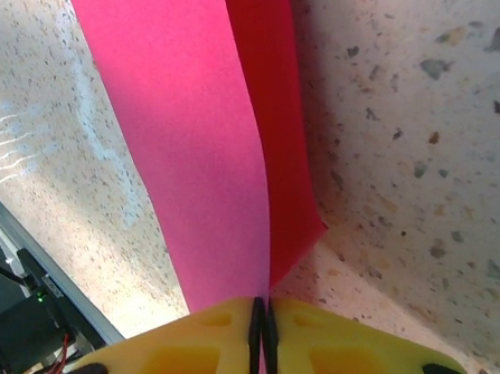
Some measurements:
Whether the paper at (190, 38) is to the gripper's right. (Y/N)

N

The paper at (190, 38): does the gripper go up or down in its camera picture to point straight at it?

up

Tell me whether the jaws would still fall short of the paper at (190, 38) once pushed 50 mm along their axis. (Y/N)

N

